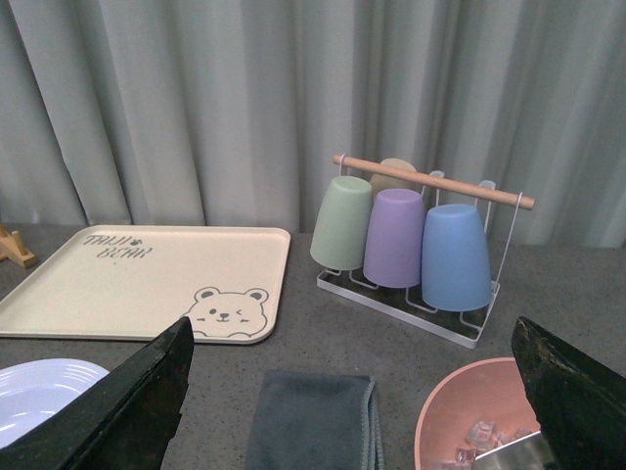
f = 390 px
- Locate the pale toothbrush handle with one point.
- not in this picture
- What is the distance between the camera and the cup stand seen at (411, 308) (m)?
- 0.518 metres
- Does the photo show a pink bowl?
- yes
